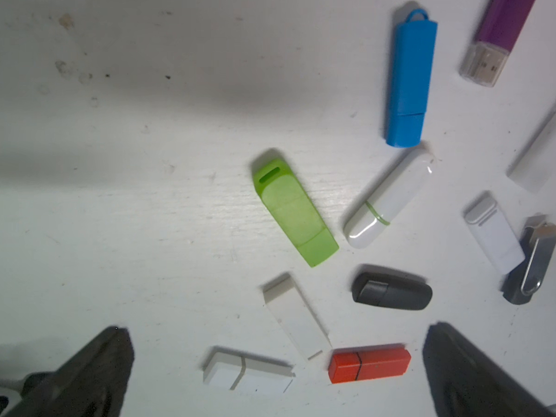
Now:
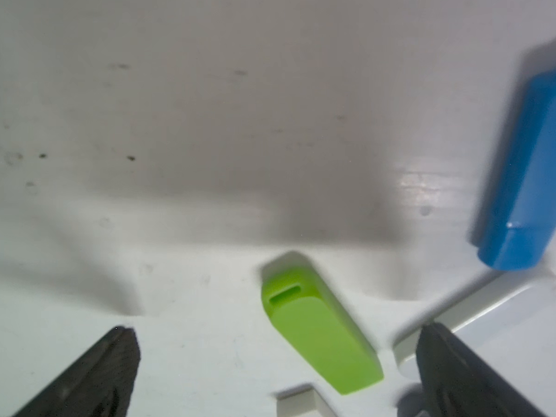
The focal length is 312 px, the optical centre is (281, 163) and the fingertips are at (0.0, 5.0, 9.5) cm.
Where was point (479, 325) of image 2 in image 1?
[393, 194]
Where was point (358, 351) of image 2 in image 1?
[320, 223]
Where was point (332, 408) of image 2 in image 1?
[305, 298]
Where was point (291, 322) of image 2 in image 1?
[274, 200]
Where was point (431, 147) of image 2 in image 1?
[348, 69]
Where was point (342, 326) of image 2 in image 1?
[308, 201]
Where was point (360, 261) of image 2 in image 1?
[316, 155]
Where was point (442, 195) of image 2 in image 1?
[361, 103]
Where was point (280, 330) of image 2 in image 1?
[267, 207]
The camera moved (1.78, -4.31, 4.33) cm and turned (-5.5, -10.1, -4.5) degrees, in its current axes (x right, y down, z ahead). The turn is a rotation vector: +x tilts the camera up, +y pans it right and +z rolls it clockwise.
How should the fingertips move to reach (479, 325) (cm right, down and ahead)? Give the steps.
In image 1: (393, 194)
Lens distortion: small
With the camera's turn undone = (393, 194) rotated by (5.5, 10.1, 4.5) degrees = (457, 177)
Shift in y = 177 - 325 = -148 px
Pixels from centre = 177 - 163 = 14 px
Depth = (focal length × move down - pixels from centre × move ahead) / shift = (312 × (-4.31) - 14 × 4.33) / (-148) = (-1344.72 - 60.62) / (-148) = -1405.34 / (-148) = 9.5 cm
Right of the camera ≈ 6.0 cm
Down from the camera ≈ 4.6 cm
From the fingertips = (right, down, depth) - fingertips = (6.0, 4.6, 9.5) - (0.0, 5.0, 9.5) = (6.0, -0.4, 0.0) cm
Would closing now pinch that exact spot? no
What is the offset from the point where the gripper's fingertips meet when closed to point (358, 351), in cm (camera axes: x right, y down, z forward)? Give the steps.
In image 1: (320, 223)
Lens distortion: small
With the camera's turn undone = (320, 223) rotated by (5.5, 10.1, 4.5) degrees = (373, 199)
Shift in y = 199 - 351 = -152 px
Pixels from centre = 199 - 163 = 36 px
Depth = (focal length × move down - pixels from centre × move ahead) / shift = (312 × (-4.31) - 36 × 4.33) / (-152) = (-1344.72 - 155.88) / (-152) = -1500.6 / (-152) = 9.9 cm
Right of the camera ≈ 2.4 cm
Down from the camera ≈ 5.6 cm
From the fingertips = (right, down, depth) - fingertips = (2.4, 5.6, 9.9) - (0.0, 5.0, 9.5) = (2.4, 0.6, 0.4) cm
Would closing now pinch that exact spot? maybe
